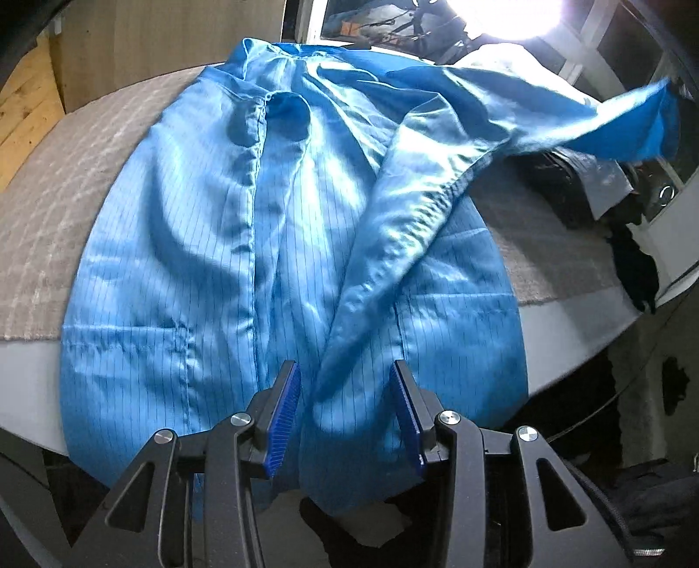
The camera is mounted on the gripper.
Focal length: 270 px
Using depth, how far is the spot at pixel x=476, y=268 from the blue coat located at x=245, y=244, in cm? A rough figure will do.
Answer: ~12 centimetres
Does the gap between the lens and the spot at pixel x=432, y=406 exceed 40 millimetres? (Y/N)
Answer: Y
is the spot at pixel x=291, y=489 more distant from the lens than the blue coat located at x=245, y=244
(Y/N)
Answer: N
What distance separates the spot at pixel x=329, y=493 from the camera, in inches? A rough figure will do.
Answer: ~4 inches
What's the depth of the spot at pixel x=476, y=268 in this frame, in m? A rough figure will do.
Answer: ~0.14 metres
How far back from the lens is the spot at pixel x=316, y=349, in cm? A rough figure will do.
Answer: ~12 centimetres
